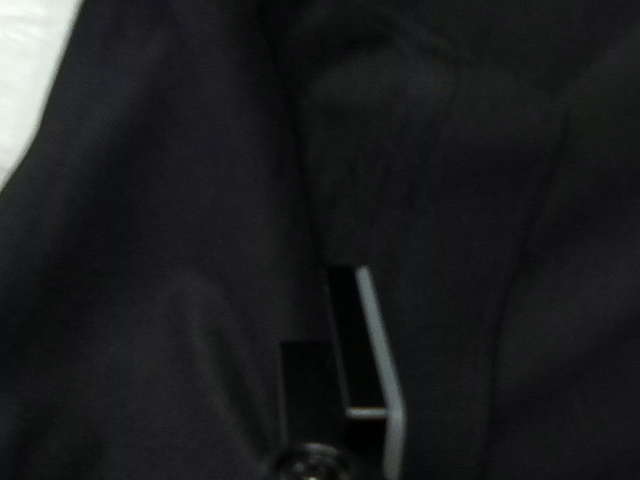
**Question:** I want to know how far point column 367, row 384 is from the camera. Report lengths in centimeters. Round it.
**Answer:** 11cm

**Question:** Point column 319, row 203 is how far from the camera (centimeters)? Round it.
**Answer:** 22cm

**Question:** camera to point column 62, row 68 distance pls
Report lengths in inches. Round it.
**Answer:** 8in

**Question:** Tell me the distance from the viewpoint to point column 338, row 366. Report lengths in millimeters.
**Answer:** 115mm

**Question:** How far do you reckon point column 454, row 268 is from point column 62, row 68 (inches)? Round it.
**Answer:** 4in

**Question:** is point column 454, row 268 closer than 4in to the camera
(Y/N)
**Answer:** N

